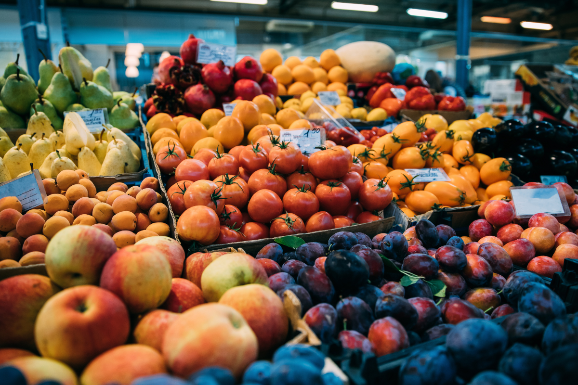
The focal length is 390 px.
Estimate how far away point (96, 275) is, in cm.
40.6
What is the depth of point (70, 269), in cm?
39.1
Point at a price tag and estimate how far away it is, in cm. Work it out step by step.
Position in the image: (428, 175)
Edges: (407, 173), (449, 177)
Span in pixels = sqrt((449 - 407)^2 + (177 - 173)^2) = 42 px
Physical span ≈ 8.9 cm
Distance from the camera = focal length * physical span / span in pixels = 390 * 8.9 / 42 = 82.6 cm
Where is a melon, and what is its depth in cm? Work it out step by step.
Position in the image: (366, 60)
Edges: (341, 61), (395, 58)
Span in pixels = sqrt((395 - 341)^2 + (61 - 58)^2) = 54 px
Physical span ≈ 18.6 cm
Distance from the camera = focal length * physical span / span in pixels = 390 * 18.6 / 54 = 134.3 cm
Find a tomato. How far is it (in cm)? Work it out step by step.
Position in the image: (199, 225)
Edges: (177, 224), (219, 226)
Span in pixels = sqrt((219 - 177)^2 + (226 - 224)^2) = 42 px
Physical span ≈ 6.4 cm
Distance from the camera = focal length * physical span / span in pixels = 390 * 6.4 / 42 = 59.4 cm
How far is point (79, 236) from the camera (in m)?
0.398
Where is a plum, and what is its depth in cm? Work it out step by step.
Position in the image: (477, 344)
Edges: (446, 346), (506, 341)
Span in pixels = sqrt((506 - 446)^2 + (346 - 341)^2) = 60 px
Physical span ≈ 5.8 cm
Distance from the camera = focal length * physical span / span in pixels = 390 * 5.8 / 60 = 37.7 cm
